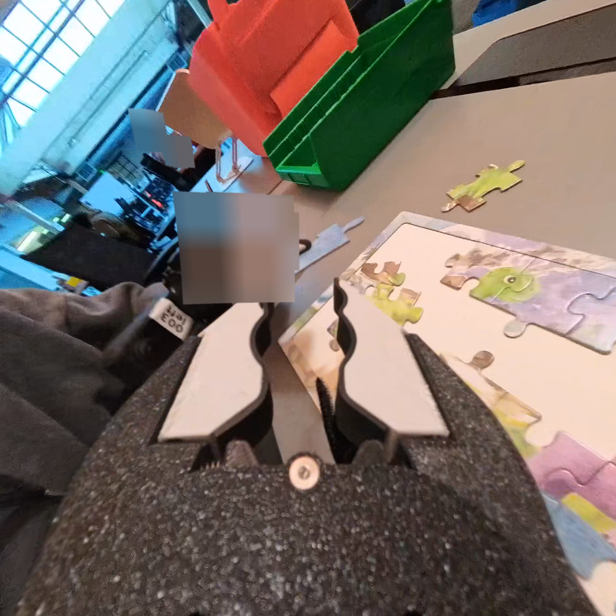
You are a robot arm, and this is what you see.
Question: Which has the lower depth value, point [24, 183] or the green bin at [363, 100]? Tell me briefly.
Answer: The green bin at [363, 100], I think.

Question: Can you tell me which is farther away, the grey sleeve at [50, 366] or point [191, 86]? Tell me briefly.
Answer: The farther one is point [191, 86].

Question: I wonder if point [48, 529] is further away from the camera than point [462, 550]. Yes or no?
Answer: yes

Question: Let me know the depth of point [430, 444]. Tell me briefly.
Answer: Close to 6.0 centimetres.

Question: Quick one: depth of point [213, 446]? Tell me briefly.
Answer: It's roughly 6.3 centimetres from the lens.

